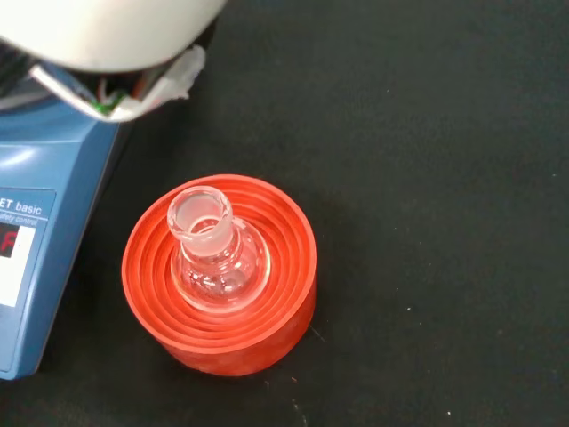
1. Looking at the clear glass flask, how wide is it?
0.046 m.
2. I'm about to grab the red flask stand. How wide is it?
0.102 m.
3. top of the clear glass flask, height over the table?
0.097 m.
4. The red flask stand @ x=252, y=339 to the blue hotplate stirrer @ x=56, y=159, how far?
0.137 m.
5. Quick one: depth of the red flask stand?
0.245 m.
